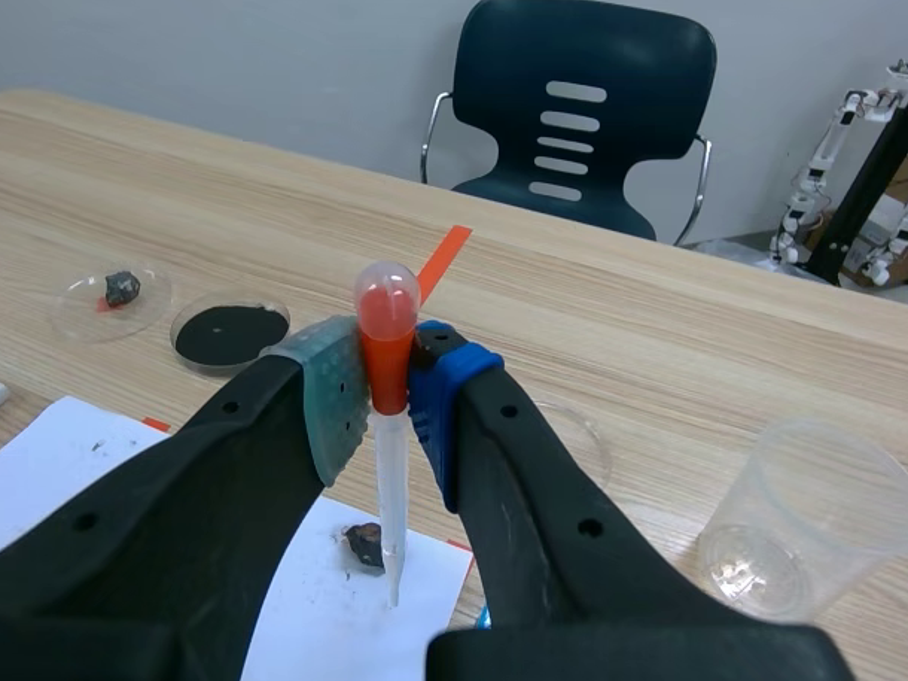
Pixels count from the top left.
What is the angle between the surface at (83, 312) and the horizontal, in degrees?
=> 1
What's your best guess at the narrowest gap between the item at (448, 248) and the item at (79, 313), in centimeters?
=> 21.0
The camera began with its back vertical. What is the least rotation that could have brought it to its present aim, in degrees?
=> 44
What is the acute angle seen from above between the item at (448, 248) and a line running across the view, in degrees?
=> 69
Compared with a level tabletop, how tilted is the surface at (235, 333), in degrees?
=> 4
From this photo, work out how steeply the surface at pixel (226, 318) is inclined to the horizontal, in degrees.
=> 1
